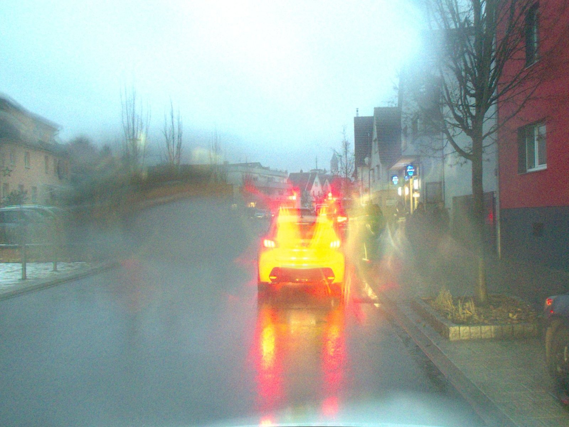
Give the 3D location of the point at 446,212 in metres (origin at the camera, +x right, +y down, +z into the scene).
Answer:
(5.32, -0.04, 18.60)

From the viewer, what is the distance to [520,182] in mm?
15264

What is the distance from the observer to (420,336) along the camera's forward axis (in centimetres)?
713

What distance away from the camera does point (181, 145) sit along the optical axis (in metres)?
29.4

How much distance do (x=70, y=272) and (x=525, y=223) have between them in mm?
11679

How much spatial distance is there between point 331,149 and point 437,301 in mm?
27301

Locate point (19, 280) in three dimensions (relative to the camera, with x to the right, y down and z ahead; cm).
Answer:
(-571, 137, 1273)

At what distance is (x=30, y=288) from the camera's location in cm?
1133

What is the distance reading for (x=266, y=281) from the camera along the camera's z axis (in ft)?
34.4

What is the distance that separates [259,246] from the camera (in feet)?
34.1

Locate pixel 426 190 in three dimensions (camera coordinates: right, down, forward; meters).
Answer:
(6.91, -1.04, 27.56)

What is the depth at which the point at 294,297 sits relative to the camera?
408 inches

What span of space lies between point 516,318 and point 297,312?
420 centimetres

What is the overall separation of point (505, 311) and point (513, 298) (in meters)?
1.28

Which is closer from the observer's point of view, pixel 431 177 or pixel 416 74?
pixel 416 74

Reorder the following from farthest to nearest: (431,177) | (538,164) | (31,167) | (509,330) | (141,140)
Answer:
(31,167), (431,177), (141,140), (538,164), (509,330)

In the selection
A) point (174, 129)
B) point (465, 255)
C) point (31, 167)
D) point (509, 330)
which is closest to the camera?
point (509, 330)

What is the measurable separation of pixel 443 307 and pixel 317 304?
9.31ft

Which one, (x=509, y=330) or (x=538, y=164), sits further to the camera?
(x=538, y=164)

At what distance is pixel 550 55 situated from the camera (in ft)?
23.9

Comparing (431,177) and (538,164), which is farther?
(431,177)

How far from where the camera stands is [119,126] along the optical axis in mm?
22878

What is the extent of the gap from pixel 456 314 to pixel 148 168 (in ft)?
59.6
